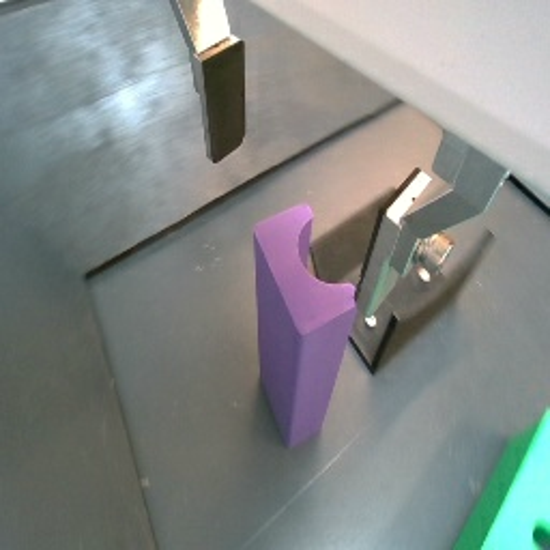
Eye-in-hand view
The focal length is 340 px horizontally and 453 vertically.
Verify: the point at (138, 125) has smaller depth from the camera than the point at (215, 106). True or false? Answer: False
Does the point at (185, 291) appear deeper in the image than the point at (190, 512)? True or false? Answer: True
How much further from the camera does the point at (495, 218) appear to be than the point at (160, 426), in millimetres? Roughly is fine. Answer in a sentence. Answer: Relative to the camera, the point at (495, 218) is deeper than the point at (160, 426) by 110 mm.
